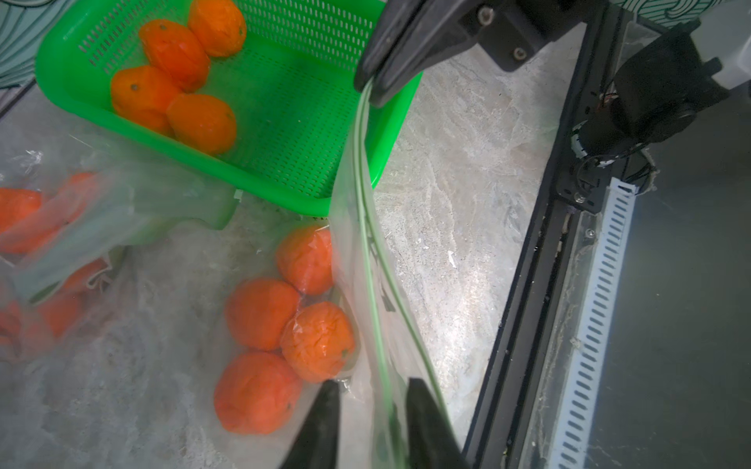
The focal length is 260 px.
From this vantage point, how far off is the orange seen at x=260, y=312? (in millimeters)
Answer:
264 mm.
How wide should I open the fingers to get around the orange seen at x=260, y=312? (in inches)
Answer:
The orange seen at x=260, y=312: about 2.6 in.
